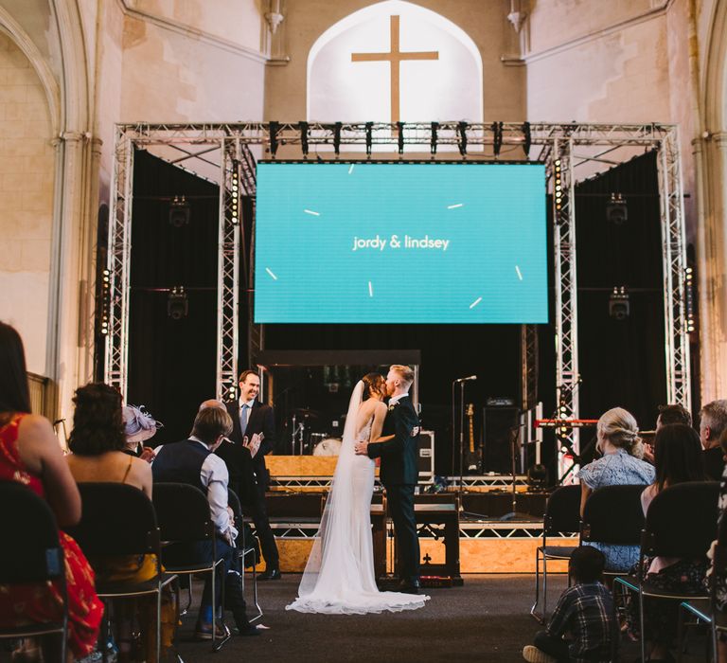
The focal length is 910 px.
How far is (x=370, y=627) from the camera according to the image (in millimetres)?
5266

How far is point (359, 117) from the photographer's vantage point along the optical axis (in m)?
16.4

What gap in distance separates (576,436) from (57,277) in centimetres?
705

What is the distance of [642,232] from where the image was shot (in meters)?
12.8

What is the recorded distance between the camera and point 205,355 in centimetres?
1307

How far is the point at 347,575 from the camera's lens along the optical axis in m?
6.23

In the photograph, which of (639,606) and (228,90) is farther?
(228,90)

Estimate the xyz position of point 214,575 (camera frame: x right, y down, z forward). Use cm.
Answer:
(-76, 124, 464)

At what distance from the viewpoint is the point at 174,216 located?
12.3m

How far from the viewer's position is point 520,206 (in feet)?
40.0

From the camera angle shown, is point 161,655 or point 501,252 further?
point 501,252

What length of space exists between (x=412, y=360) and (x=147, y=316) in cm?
375

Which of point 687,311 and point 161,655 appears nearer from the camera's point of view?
point 161,655

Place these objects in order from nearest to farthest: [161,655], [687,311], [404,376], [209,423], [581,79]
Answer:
[161,655] < [209,423] < [404,376] < [687,311] < [581,79]

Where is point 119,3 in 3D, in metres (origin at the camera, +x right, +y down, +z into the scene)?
(-3.72, -5.00, 13.90)

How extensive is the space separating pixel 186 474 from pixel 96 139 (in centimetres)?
873

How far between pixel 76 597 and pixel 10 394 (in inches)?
25.7

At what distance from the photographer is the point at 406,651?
15.1 ft

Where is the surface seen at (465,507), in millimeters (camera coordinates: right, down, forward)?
(1087, 1875, 9734)

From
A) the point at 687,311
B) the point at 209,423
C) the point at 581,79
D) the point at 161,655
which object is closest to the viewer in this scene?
the point at 161,655

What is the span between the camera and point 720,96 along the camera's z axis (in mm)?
12258

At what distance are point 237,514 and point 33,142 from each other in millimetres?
8769

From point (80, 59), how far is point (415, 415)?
8.24m
